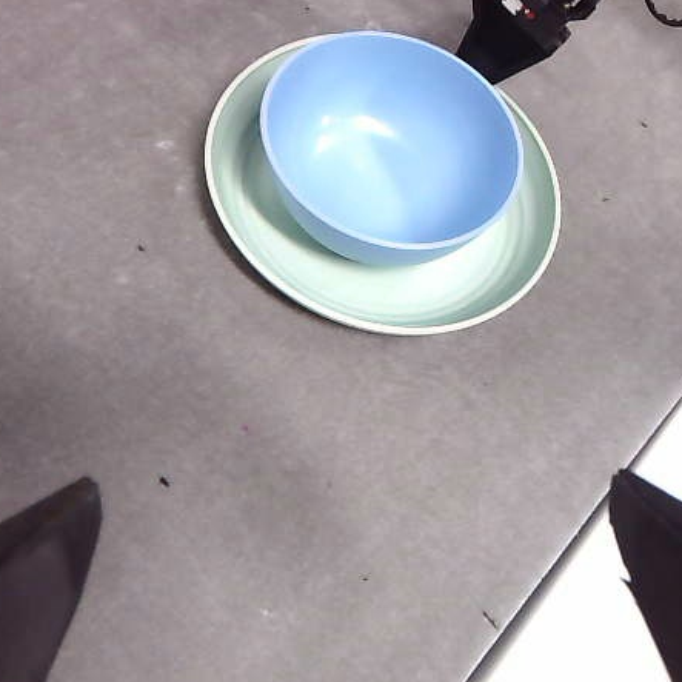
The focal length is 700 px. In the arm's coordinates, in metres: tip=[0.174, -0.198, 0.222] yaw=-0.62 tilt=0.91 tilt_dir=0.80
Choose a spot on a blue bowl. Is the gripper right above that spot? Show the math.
Blue bowl: at (393, 143)
Going straight down, the gripper lands at: (277, 638)
Offset right in the image ≈ 0.054 m
Offset up in the image ≈ 0.272 m
Image right, in the arm's axes = (cos(yaw), sin(yaw)) = (cos(-0.62), sin(-0.62)) = (0.814, -0.581)
Image up, in the arm's axes = (-sin(yaw), cos(yaw)) = (0.581, 0.814)
Move = offset right × image right + offset up × image up = 0.054 × (0.814, -0.581) + 0.272 × (0.581, 0.814) = (0.202, 0.190) m
Goal = tip + move = (0.174, -0.198) + (0.202, 0.190) = (0.376, -0.008) m
Distance to move = √(0.202² + 0.190²) = 0.277 m
Lined up (within 0.02 m)? 0.277 ≥ 0.02, so no
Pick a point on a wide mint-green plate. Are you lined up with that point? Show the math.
Wide mint-green plate: at (450, 293)
Going straight down, the gripper lands at: (277, 638)
Offset right in the image ≈ 0.086 m
Offset up in the image ≈ 0.176 m
Image right, in the arm's axes = (cos(yaw), sin(yaw)) = (cos(-0.62), sin(-0.62)) = (0.814, -0.581)
Image up, in the arm's axes = (-sin(yaw), cos(yaw)) = (0.581, 0.814)
Move = offset right × image right + offset up × image up = 0.086 × (0.814, -0.581) + 0.176 × (0.581, 0.814) = (0.172, 0.093) m
Goal = tip + move = (0.174, -0.198) + (0.172, 0.093) = (0.346, -0.105) m
Distance to move = √(0.172² + 0.093²) = 0.196 m
Lined up (within 0.02 m)? 0.196 ≥ 0.02, so no
